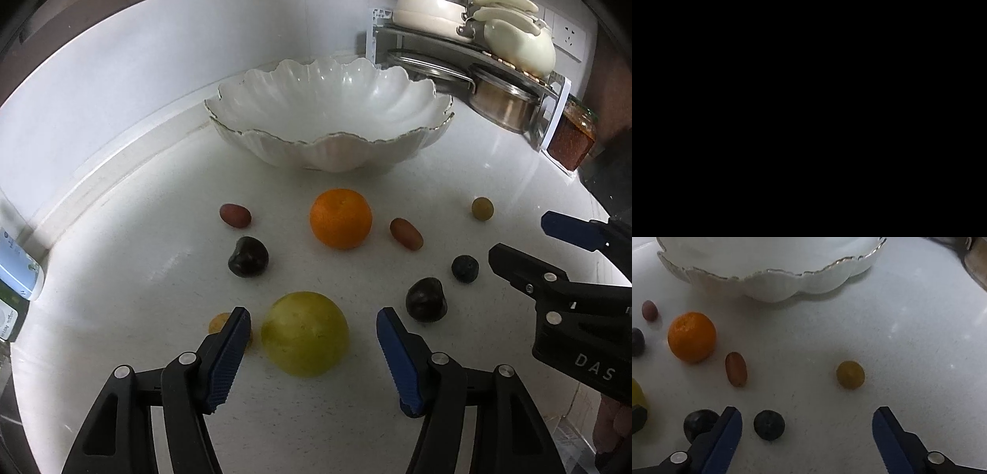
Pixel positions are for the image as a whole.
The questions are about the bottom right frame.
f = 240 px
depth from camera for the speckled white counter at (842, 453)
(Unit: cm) Around 15.7 centimetres
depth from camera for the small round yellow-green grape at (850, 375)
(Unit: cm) Around 18.0 centimetres
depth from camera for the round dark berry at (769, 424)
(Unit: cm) Around 15.6 centimetres
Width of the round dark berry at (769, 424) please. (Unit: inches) Around 0.9 inches
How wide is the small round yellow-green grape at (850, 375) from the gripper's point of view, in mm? Around 23 millimetres
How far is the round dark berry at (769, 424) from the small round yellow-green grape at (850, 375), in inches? Around 2.8 inches
